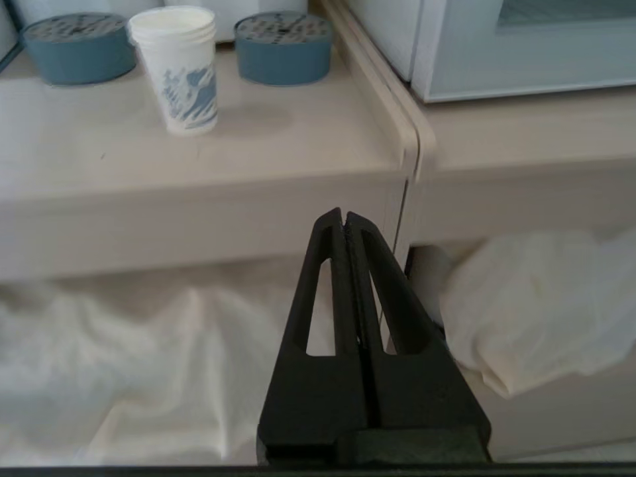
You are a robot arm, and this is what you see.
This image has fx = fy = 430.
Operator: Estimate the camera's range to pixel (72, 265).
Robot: About 41.0 cm from the camera.
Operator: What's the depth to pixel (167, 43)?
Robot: It's about 35.6 cm away.
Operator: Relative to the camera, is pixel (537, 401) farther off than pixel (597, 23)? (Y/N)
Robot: Y
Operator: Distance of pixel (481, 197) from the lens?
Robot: Somewhere near 42.5 cm.
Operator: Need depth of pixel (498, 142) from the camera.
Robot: Looks like 42.6 cm.
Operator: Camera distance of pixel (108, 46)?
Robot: The depth is 50.0 cm.
